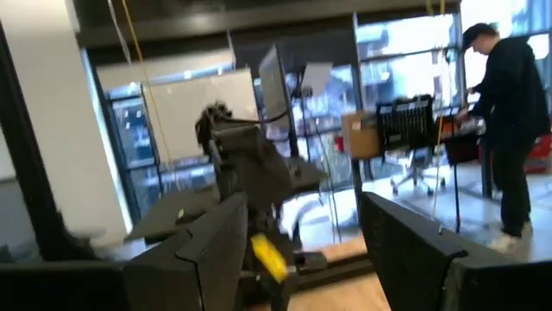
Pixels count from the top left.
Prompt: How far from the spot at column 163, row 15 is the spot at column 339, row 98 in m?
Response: The real-world distance between the spot at column 339, row 98 and the spot at column 163, row 15 is approximately 2.3m.

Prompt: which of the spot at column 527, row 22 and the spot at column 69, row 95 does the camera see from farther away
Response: Seen from the camera, of the spot at column 527, row 22 and the spot at column 69, row 95 the further one is the spot at column 527, row 22.

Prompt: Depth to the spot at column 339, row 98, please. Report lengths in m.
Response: The spot at column 339, row 98 appears at a camera distance of 3.6m.

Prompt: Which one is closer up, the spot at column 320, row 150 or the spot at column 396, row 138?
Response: In the comparison between the spot at column 320, row 150 and the spot at column 396, row 138, the closer to the camera is the spot at column 396, row 138.

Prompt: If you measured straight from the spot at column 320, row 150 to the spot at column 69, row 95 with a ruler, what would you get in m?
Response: In the real scene, the spot at column 320, row 150 and the spot at column 69, row 95 are separated by 2.9m, point to point.

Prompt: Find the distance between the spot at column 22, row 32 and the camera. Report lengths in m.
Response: Measured from the camera, the spot at column 22, row 32 is 2.8m away.

